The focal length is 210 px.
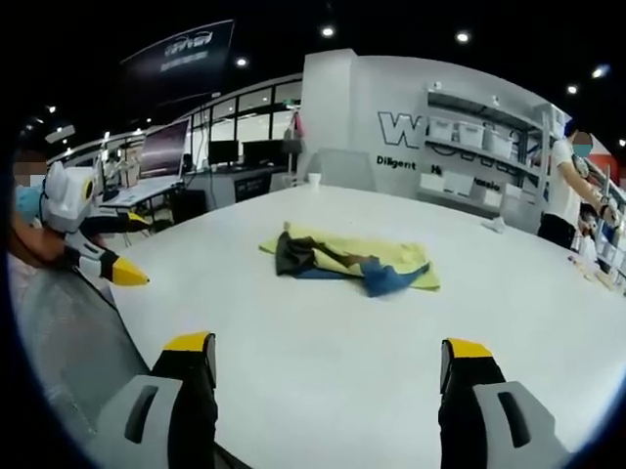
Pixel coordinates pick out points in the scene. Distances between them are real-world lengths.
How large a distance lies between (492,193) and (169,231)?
2.61m

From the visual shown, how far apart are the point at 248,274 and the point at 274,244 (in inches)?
4.66

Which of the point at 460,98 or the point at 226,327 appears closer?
the point at 226,327

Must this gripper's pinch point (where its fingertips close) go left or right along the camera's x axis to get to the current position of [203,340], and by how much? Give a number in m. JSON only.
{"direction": "left", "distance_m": 0.072}

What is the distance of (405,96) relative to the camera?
203.1 cm

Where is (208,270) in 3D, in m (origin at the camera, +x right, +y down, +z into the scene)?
(-0.219, 0.048, 0.348)

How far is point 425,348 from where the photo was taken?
0.21 meters

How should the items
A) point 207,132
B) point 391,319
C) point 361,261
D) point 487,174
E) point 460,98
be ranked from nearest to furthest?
point 391,319 < point 361,261 < point 460,98 < point 487,174 < point 207,132

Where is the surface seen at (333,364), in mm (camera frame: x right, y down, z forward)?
(9, 131, 199)

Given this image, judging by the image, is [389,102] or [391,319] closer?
[391,319]

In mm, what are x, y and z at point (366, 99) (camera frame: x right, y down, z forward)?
(563, -1964, 2240)

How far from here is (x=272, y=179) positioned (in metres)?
2.48

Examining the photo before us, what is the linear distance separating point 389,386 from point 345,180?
4.435ft

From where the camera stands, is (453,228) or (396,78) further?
(396,78)

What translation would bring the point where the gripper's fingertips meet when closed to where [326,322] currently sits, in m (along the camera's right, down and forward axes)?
(-0.009, 0.048, 0.133)

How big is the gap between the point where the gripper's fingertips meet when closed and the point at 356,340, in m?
0.13

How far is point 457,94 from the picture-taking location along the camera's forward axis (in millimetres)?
1346

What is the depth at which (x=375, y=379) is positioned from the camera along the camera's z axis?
179 millimetres

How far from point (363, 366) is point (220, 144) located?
3.15 metres

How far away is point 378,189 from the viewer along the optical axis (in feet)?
8.77

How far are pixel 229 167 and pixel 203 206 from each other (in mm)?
616

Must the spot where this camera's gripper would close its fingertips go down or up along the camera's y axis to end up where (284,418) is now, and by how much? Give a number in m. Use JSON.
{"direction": "down", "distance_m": 0.101}

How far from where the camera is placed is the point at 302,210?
71.4cm

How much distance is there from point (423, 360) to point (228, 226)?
1.863 feet

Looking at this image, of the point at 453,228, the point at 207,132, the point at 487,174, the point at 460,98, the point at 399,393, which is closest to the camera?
the point at 399,393

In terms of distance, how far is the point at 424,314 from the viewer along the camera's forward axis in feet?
0.90

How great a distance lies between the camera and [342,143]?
242.7 centimetres
